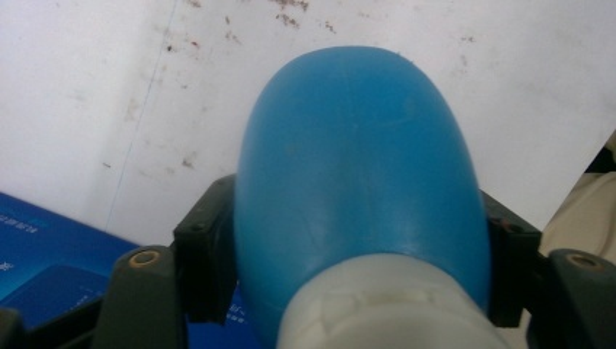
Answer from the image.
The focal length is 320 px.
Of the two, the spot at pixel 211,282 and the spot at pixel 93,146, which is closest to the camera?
The spot at pixel 211,282.
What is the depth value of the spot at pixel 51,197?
About 22.7 cm.
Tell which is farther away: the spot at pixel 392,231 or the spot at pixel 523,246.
The spot at pixel 523,246 lies farther out.
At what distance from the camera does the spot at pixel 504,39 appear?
Around 20.7 cm.
